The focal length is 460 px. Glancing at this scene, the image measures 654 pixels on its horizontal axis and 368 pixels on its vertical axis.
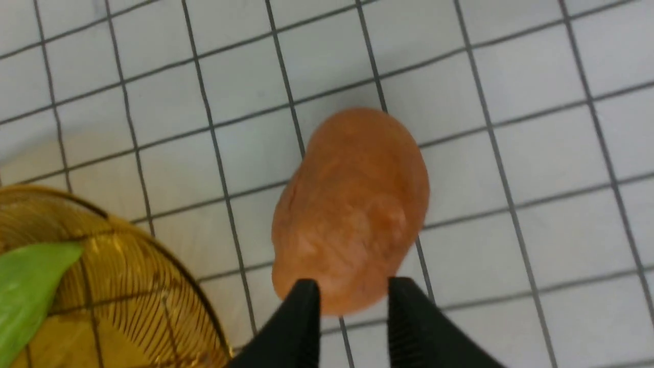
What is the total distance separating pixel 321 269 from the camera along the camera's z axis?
0.190 meters

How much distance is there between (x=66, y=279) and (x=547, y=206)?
26.4cm

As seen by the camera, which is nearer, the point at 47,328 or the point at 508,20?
the point at 508,20

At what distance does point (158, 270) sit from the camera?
0.838ft

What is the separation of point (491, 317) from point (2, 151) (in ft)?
0.984

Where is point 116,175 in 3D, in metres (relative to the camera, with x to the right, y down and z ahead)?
(-0.128, -0.010, 0.270)

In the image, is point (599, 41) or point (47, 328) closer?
point (599, 41)

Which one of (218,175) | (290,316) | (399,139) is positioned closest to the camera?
(290,316)

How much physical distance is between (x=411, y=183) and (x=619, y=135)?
0.357ft

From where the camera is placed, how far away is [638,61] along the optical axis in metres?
0.217

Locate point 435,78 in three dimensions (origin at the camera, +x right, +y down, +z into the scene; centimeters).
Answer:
(5.0, -5.8, 23.5)

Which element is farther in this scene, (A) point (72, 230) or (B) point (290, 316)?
(A) point (72, 230)

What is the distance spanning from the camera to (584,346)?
217mm

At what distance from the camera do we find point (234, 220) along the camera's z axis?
0.254m

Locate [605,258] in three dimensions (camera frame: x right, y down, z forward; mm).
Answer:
(125, 31, 216)

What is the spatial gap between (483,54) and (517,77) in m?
0.020

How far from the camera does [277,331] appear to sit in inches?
3.48

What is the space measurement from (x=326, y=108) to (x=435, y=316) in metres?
0.170

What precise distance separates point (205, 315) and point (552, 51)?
0.220 meters

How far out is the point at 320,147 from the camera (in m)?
0.201

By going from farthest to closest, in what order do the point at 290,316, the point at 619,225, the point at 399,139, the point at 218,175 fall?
the point at 218,175 → the point at 619,225 → the point at 399,139 → the point at 290,316

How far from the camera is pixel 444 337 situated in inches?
3.33

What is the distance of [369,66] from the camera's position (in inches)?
9.54
